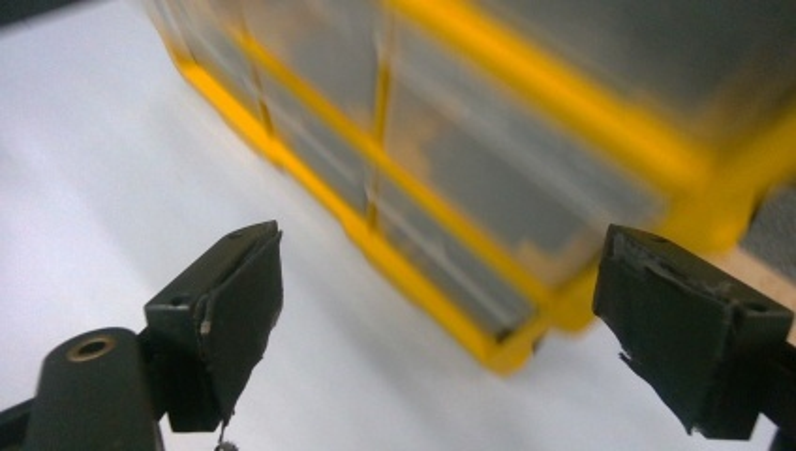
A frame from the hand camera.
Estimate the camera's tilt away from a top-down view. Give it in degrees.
Approx. 30°
